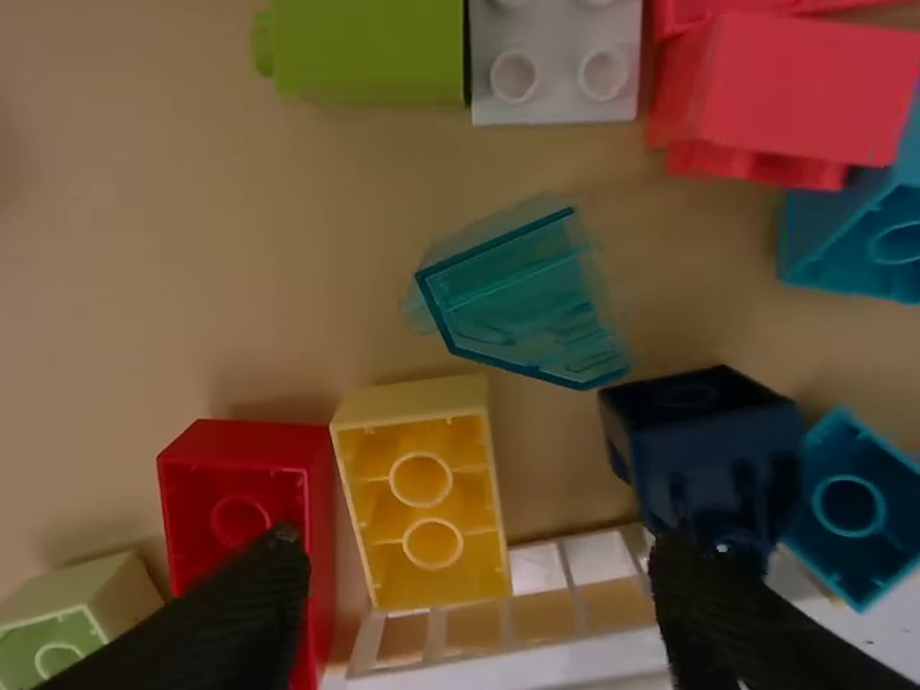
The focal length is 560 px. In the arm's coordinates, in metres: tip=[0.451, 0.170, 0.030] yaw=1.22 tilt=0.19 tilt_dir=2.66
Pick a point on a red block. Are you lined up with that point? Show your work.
Red block: at (235, 477)
Where the gripper would land: (471, 478)
Error right in the image ≈ -0.053 m
Error up in the image ≈ -0.001 m
Image right, in the arm's axes = (cos(yaw), sin(yaw)) = (cos(1.22), sin(1.22)) = (0.344, 0.939)
Image up, in the arm's axes = (-sin(yaw), cos(yaw)) = (-0.939, 0.344)
Move = error right * image right + error up * image up = -0.053 * (0.344, 0.939) + (-0.001) * (-0.939, 0.344) = (-0.017, -0.050) m
Goal = tip + move = (0.451, 0.170) + (-0.017, -0.050) = (0.434, 0.120) m
Length of the move = sqrt((-0.017)^2 + (-0.050)^2) = 0.053 m
Lined up (within 0.02 m)? 0.053 >= 0.02, so no
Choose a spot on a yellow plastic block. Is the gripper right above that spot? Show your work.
Yellow plastic block: at (413, 442)
Where the gripper would land: (471, 478)
Error right in the image ≈ -0.013 m
Error up in the image ≈ 0.008 m
Image right, in the arm's axes = (cos(yaw), sin(yaw)) = (cos(1.22), sin(1.22)) = (0.344, 0.939)
Image up, in the arm's axes = (-sin(yaw), cos(yaw)) = (-0.939, 0.344)
Move = error right * image right + error up * image up = -0.013 * (0.344, 0.939) + 0.008 * (-0.939, 0.344) = (-0.012, -0.009) m
Goal = tip + move = (0.451, 0.170) + (-0.012, -0.009) = (0.439, 0.161) m
Length of the move = sqrt((-0.012)^2 + (-0.009)^2) = 0.015 m
Lined up (within 0.02 m)? 0.015 < 0.02, so yes
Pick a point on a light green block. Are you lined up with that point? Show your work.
Light green block: at (337, 51)
Where the gripper would land: (471, 478)
Error right in the image ≈ -0.021 m
Error up in the image ≈ 0.081 m
Image right, in the arm's axes = (cos(yaw), sin(yaw)) = (cos(1.22), sin(1.22)) = (0.344, 0.939)
Image up, in the arm's axes = (-sin(yaw), cos(yaw)) = (-0.939, 0.344)
Move = error right * image right + error up * image up = -0.021 * (0.344, 0.939) + 0.081 * (-0.939, 0.344) = (-0.083, 0.008) m
Goal = tip + move = (0.451, 0.170) + (-0.083, 0.008) = (0.368, 0.178) m
Length of the move = sqrt((-0.083)^2 + 0.008^2) = 0.083 m
Lined up (within 0.02 m)? 0.083 >= 0.02, so no
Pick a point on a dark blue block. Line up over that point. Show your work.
Dark blue block: at (705, 442)
Where the gripper would land: (471, 478)
Error right in the image ≈ 0.046 m
Error up in the image ≈ 0.012 m
Image right, in the arm's axes = (cos(yaw), sin(yaw)) = (cos(1.22), sin(1.22)) = (0.344, 0.939)
Image up, in the arm's axes = (-sin(yaw), cos(yaw)) = (-0.939, 0.344)
Move = error right * image right + error up * image up = 0.046 * (0.344, 0.939) + 0.012 * (-0.939, 0.344) = (0.005, 0.047) m
Goal = tip + move = (0.451, 0.170) + (0.005, 0.047) = (0.456, 0.217) m
Length of the move = sqrt(0.005^2 + 0.047^2) = 0.047 m
Lined up before the move (within 0.02 m)? 0.047 >= 0.02, so no
